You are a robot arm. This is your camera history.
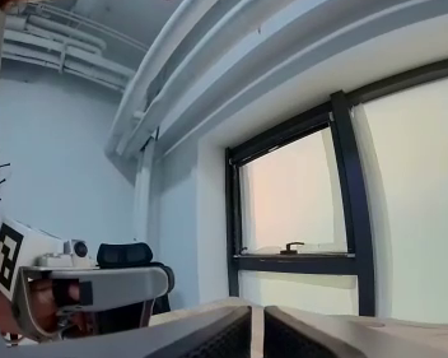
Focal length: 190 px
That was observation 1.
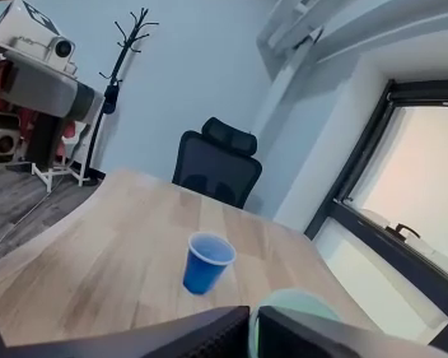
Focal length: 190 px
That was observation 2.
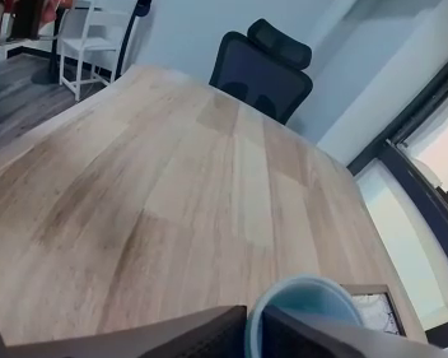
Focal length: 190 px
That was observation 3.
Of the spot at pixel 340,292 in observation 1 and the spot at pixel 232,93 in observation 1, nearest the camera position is the spot at pixel 340,292 in observation 1.
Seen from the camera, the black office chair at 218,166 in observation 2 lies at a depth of 115 cm.
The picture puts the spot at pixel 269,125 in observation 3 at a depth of 54 cm.
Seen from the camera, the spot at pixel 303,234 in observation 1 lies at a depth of 100 cm.
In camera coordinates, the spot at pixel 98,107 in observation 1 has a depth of 206 cm.
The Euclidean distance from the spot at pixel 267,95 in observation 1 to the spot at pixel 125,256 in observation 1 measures 129 cm.
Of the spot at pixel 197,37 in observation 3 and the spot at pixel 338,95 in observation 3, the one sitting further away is the spot at pixel 197,37 in observation 3.
